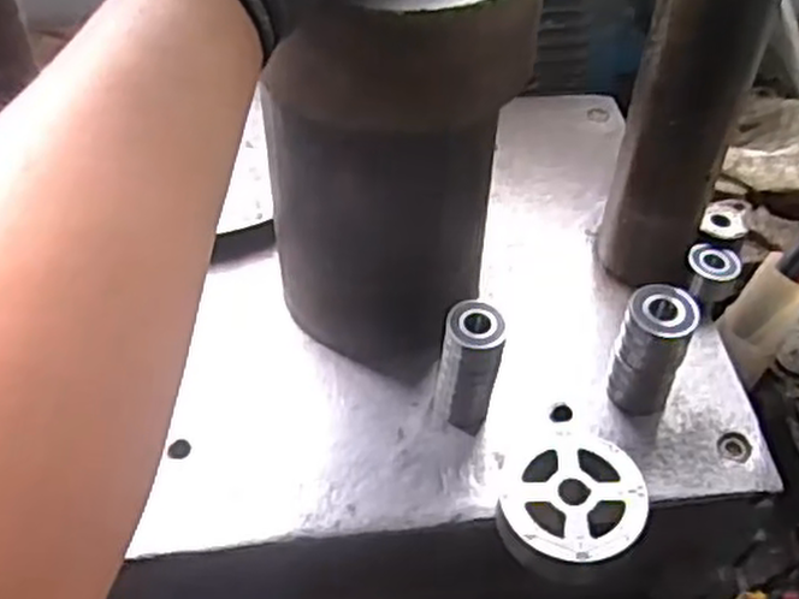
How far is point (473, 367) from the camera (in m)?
0.503
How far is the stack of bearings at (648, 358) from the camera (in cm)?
53.8
